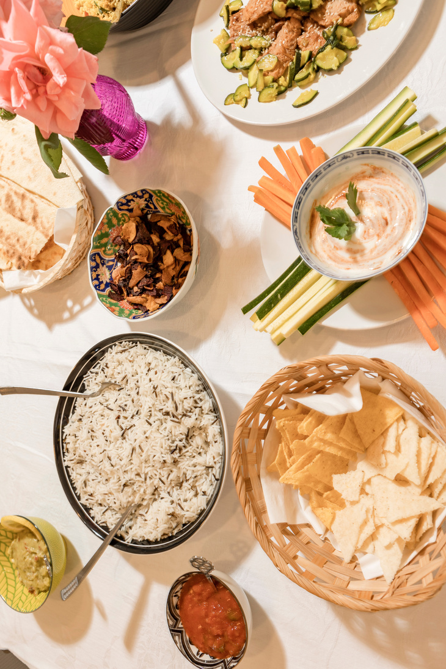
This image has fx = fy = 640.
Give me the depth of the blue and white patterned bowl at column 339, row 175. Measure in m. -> Roughly 0.643 m.
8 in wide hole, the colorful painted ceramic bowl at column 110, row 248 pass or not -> yes
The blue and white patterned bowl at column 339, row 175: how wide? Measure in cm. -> Around 13.8 cm, I'd say.
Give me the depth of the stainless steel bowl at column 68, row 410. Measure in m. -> Estimated at 0.800 m.
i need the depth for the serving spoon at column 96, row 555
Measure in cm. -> Maybe 71.5 cm.
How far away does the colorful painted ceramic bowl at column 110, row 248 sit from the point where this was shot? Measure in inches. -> 30.4 in from the camera.
